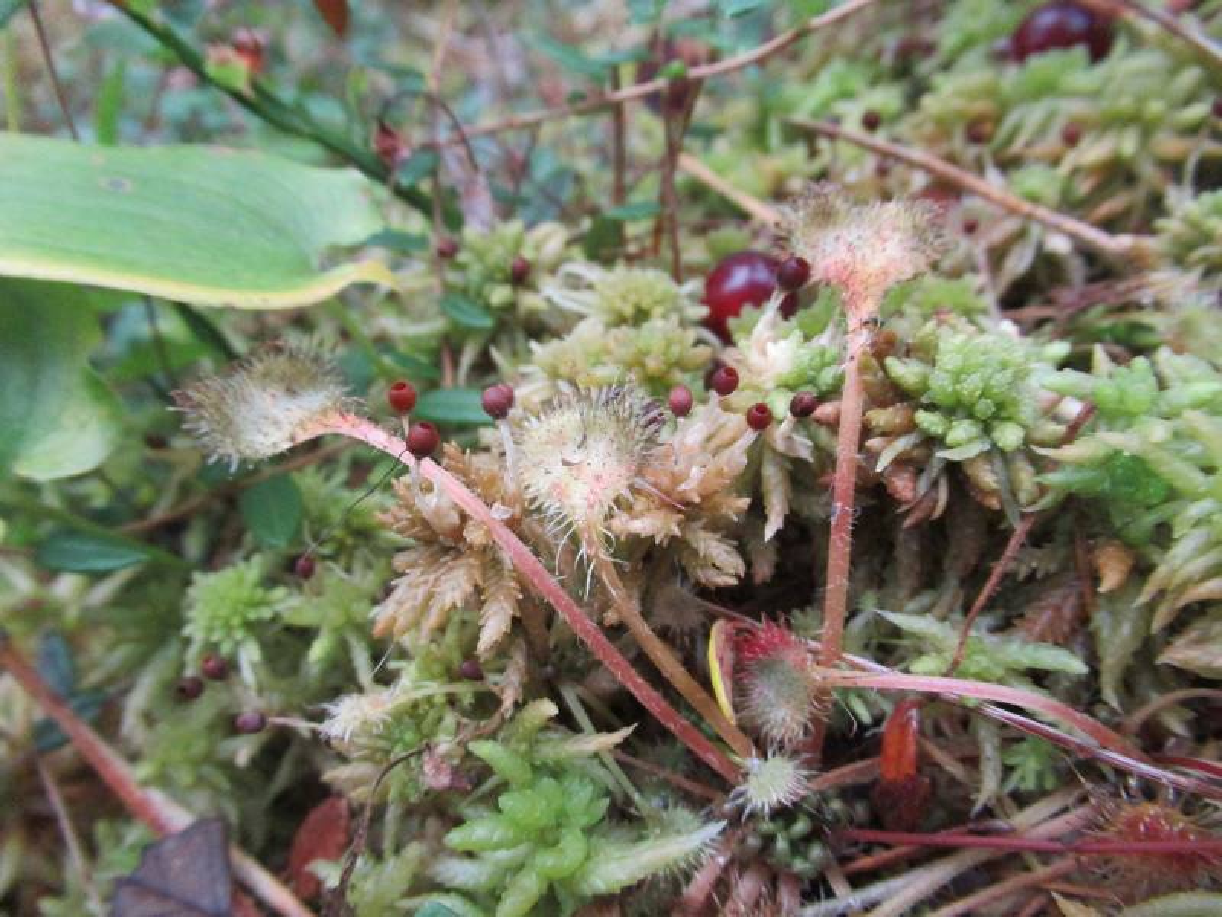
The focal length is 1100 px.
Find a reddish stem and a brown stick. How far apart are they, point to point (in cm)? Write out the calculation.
Reddish stem: at (536, 581), depth ≈ 6.5 cm
Brown stick: at (989, 191), depth ≈ 9.6 cm
Offset in the image plane ≈ 4.8 cm
Depth offset = 9.6 - 6.5 = 3.1 cm
Total distance = sqrt(offset in the image plane^2 + depth offset^2) = sqrt(4.8^2 + 3.1^2) = 5.7 cm
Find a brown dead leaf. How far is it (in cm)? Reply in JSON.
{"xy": [318, 844], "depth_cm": 7.9}
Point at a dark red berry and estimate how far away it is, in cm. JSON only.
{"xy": [737, 288], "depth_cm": 8.6}
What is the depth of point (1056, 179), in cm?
9.6
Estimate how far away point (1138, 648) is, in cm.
7.0
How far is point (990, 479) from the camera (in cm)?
6.9
